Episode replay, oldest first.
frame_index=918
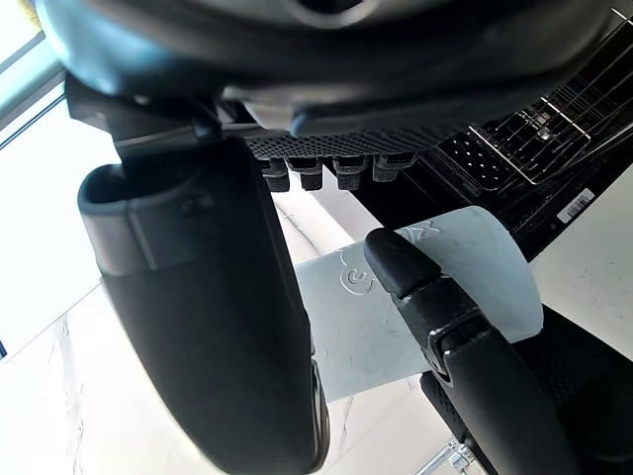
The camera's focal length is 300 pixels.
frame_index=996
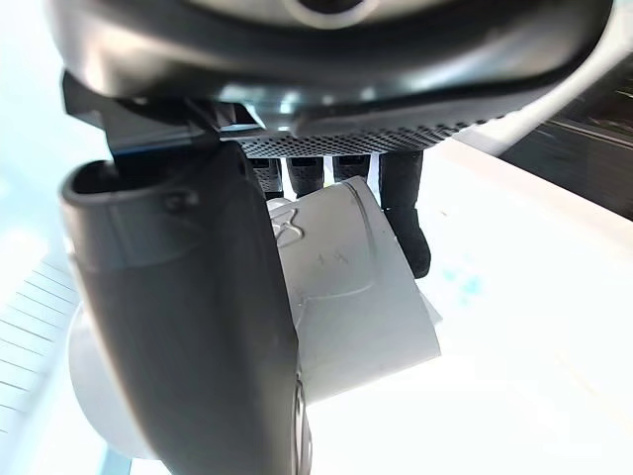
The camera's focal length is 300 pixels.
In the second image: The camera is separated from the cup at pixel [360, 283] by 3.6 inches.
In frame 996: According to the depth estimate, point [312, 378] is 3.5 inches from the camera.
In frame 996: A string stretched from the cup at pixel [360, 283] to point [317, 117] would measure 2.1 inches.
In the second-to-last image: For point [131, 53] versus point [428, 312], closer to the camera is point [131, 53].
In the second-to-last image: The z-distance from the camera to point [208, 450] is 2.4 inches.
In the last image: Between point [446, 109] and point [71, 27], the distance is 2.4 inches.
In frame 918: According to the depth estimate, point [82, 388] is 33.4 inches from the camera.
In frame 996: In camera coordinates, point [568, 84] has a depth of 18.5 inches.
